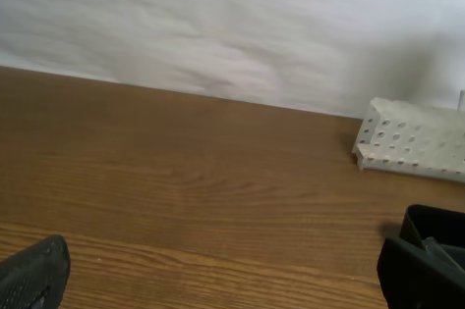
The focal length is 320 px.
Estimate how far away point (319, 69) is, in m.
0.60
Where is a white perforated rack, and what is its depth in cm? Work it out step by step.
Position in the image: (436, 142)
Edge pixels: (426, 176), (437, 108)
Size in the image = √((437 − 426)² + (176 − 108)²) = 69 px
Real size ≈ 10.2 cm
Depth = focal length × real size / size in the image = 320 × 10.2 / 69 = 47.3 cm
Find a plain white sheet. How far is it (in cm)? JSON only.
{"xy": [310, 35], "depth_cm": 56.8}
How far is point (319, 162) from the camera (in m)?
0.47
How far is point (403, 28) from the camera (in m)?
0.55
